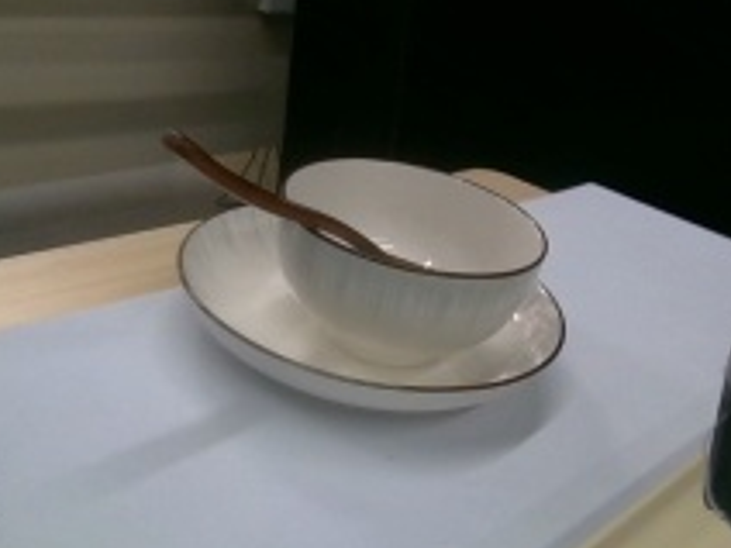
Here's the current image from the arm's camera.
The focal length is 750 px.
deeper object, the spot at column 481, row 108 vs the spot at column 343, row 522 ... spot at column 481, row 108
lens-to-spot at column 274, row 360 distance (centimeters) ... 27.8
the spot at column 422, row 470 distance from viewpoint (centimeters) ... 28.6
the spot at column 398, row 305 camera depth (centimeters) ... 28.4
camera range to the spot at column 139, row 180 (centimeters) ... 210.1
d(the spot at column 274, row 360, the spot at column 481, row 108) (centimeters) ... 131.4
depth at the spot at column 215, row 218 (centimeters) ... 37.9
